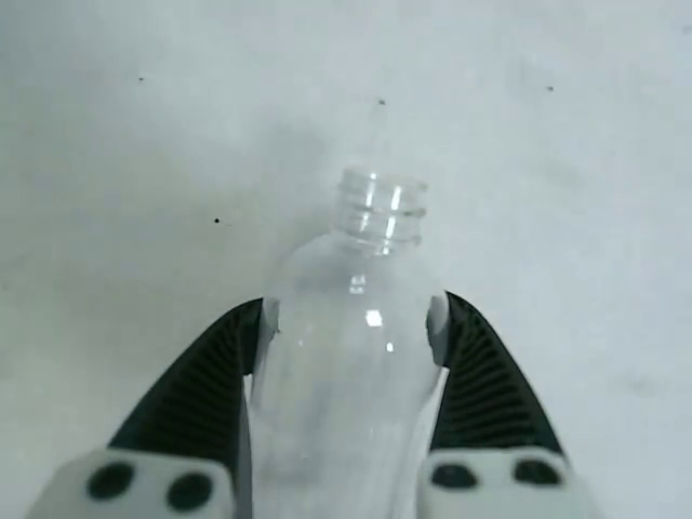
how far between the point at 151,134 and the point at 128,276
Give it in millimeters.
Straight line: 39 mm.
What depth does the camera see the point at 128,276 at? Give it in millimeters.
It's roughly 135 mm from the lens.
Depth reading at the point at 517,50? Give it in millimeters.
Estimated at 125 mm.
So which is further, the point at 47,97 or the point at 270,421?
The point at 270,421 is more distant.
